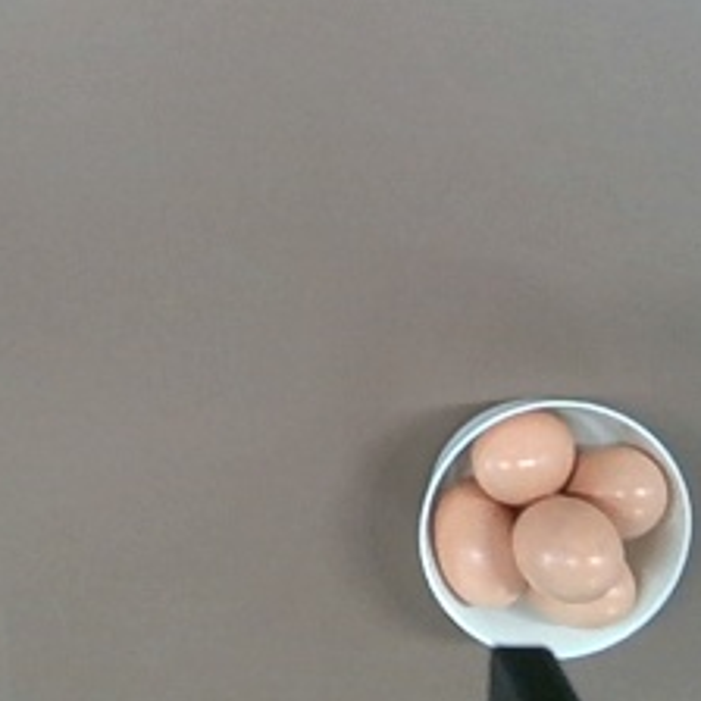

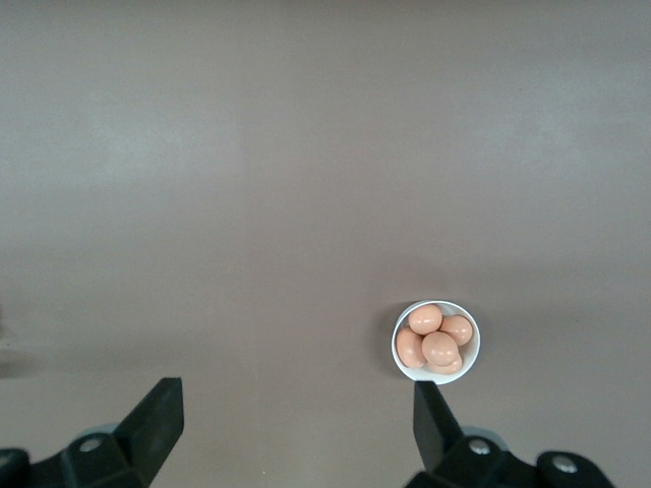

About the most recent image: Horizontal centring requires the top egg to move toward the left.
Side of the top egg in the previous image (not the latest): right.
